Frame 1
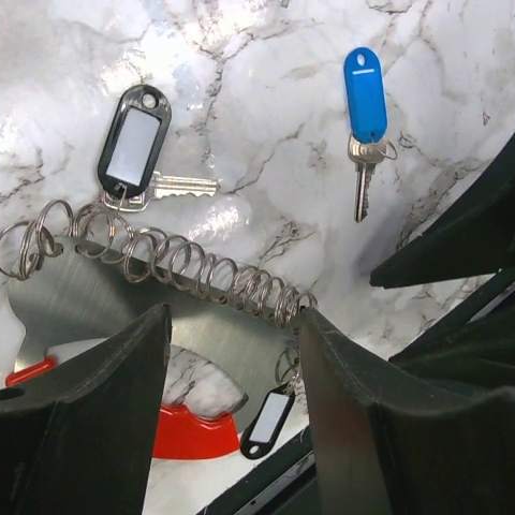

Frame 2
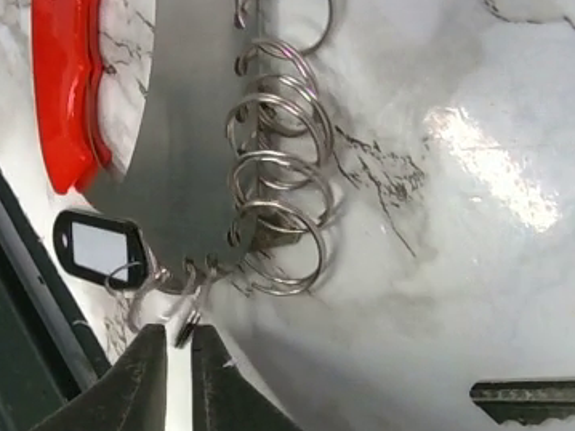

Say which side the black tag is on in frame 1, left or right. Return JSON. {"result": "left"}
